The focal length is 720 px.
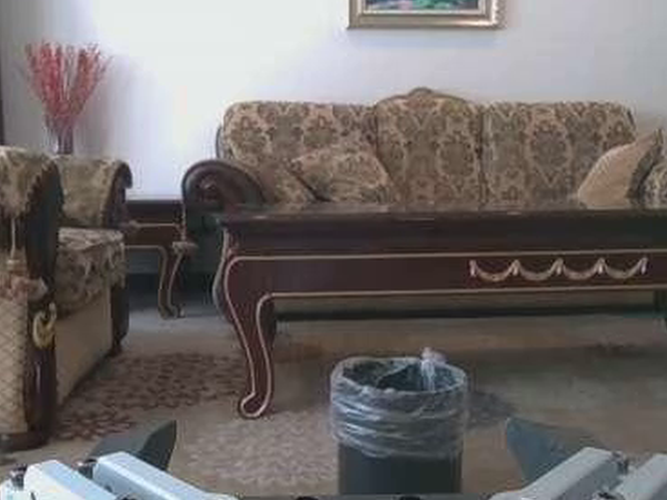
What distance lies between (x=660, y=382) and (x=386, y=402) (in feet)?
4.187

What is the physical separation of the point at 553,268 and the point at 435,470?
81.6 centimetres

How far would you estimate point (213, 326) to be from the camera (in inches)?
111.01

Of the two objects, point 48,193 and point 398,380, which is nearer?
point 398,380

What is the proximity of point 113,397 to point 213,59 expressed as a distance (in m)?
2.242

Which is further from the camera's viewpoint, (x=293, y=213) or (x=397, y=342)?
(x=397, y=342)

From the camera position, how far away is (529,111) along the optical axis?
3.569 metres

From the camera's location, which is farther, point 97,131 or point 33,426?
point 97,131

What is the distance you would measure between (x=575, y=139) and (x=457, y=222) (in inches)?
80.90

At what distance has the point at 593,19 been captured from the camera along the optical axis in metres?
3.832

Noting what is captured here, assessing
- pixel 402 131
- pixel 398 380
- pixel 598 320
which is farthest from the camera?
pixel 402 131

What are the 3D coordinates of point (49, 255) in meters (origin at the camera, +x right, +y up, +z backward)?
(-0.647, -0.013, -1.608)

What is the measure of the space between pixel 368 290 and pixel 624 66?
2771mm

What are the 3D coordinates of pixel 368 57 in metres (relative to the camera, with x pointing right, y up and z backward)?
(0.177, 1.000, -3.765)

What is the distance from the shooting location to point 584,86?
3.866 metres

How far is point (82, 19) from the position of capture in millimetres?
3619

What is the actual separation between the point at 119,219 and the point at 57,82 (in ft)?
4.752

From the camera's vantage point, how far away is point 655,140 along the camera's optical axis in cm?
310.9

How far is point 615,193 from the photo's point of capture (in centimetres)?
312.2

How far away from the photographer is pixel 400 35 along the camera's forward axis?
3.767m

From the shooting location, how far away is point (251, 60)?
3.717 meters

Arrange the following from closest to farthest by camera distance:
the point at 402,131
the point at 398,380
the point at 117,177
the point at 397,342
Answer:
the point at 398,380 → the point at 117,177 → the point at 397,342 → the point at 402,131

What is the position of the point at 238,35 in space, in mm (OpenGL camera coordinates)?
(-488, 1101, -3697)
